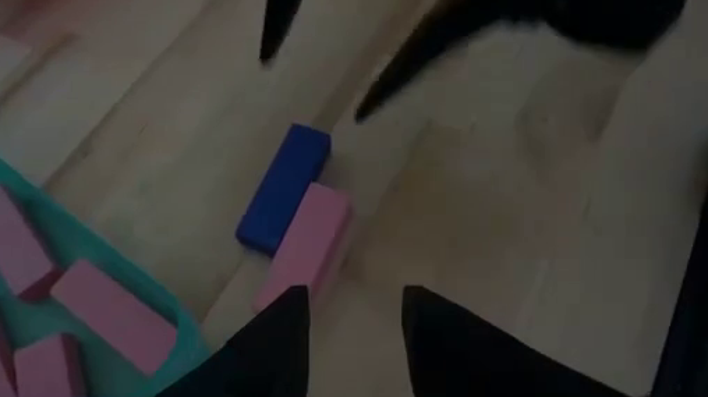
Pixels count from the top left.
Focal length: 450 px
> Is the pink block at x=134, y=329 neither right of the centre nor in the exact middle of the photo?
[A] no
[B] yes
B
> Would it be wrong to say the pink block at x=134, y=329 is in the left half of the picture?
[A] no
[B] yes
A
